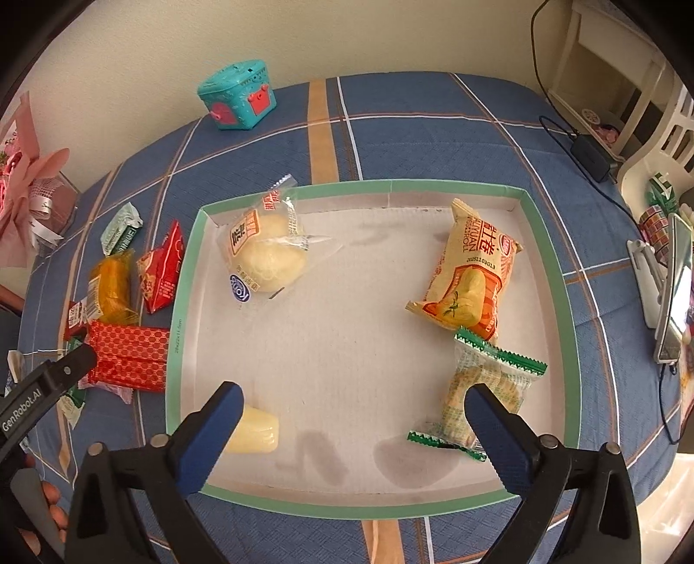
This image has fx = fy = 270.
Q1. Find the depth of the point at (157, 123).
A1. Approx. 315 millimetres.

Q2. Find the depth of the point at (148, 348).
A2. Approx. 176 millimetres.

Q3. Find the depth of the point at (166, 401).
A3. Approx. 150 millimetres.

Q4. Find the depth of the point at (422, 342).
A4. Approx. 178 millimetres.

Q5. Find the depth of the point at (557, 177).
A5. Approx. 219 millimetres.

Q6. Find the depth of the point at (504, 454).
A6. Approx. 67 millimetres.

